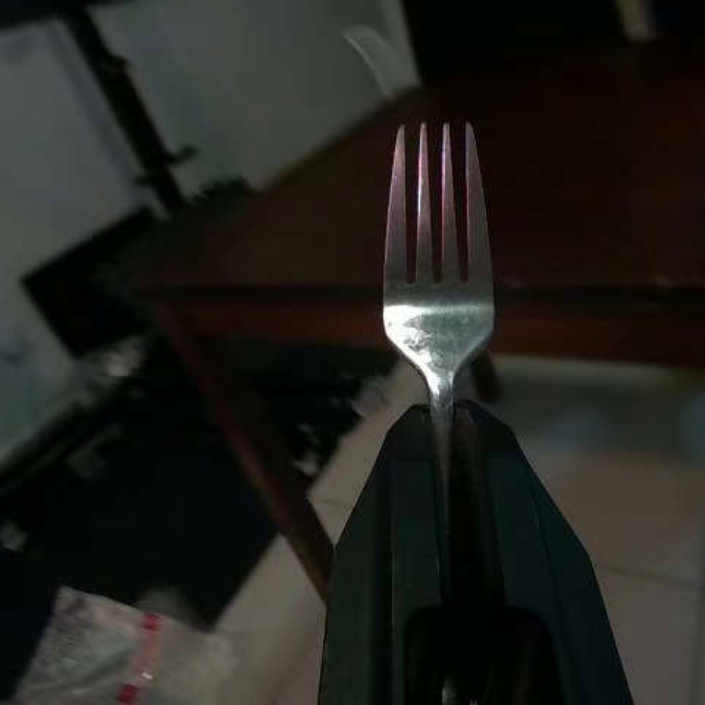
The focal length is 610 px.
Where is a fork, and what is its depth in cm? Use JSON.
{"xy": [438, 312], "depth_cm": 11.9}
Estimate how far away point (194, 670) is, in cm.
96.4
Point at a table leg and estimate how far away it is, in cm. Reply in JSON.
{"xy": [262, 456], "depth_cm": 74.4}
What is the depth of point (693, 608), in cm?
87.4
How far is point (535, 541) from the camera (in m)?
0.07
